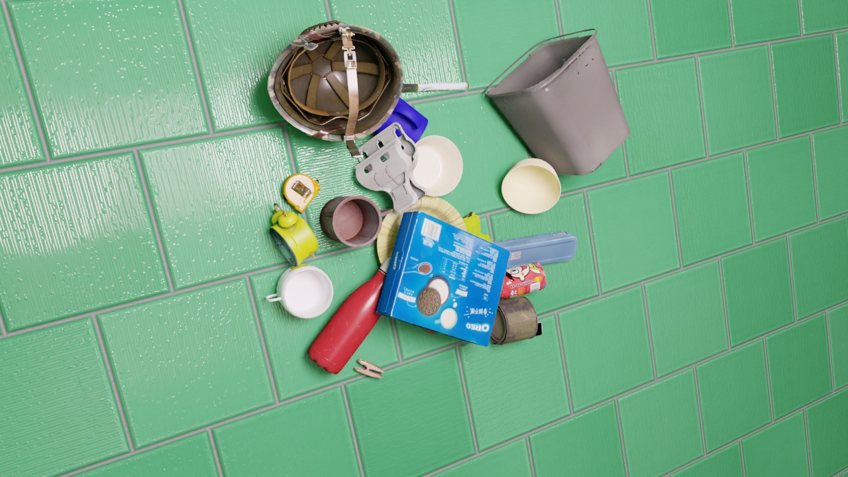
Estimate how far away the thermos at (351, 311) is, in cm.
112.4
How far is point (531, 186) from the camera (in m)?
1.22
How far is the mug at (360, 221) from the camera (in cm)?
110.4
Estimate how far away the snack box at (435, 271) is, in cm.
113.6
